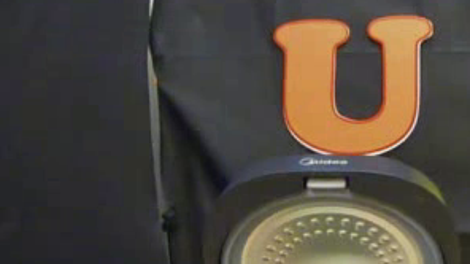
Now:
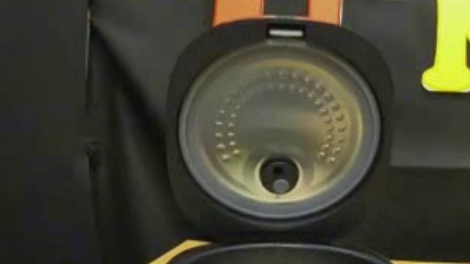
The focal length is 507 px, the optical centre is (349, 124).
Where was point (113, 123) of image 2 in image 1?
[190, 186]
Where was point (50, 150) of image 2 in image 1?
[124, 218]
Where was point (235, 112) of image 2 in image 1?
[282, 256]
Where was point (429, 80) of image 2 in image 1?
out of view
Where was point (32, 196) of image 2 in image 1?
out of view
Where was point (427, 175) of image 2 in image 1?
out of view
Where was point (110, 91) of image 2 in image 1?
[184, 154]
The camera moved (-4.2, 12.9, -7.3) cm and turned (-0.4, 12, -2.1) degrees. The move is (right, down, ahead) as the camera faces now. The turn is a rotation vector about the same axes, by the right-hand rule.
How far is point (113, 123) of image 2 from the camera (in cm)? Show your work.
In image 1: (190, 186)
Lens distortion: too large to triangulate
Depth by eye ≈ 102.0 cm
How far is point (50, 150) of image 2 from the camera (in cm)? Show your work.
In image 1: (124, 218)
Lens distortion: too large to triangulate
Depth by eye ≈ 89.6 cm
